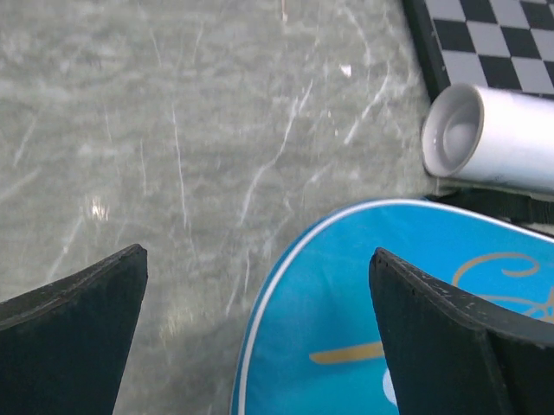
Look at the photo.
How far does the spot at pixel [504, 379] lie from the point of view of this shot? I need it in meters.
The camera is 0.063 m from the spot at pixel [504, 379].

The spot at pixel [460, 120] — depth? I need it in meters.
Roughly 0.266 m.

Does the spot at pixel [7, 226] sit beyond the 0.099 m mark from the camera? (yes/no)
Yes

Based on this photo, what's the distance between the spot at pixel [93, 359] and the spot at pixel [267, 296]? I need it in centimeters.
Close to 10.5 cm.

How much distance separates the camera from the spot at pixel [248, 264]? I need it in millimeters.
It's roughly 232 mm from the lens.

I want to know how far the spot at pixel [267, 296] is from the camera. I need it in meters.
It's roughly 0.198 m from the lens.

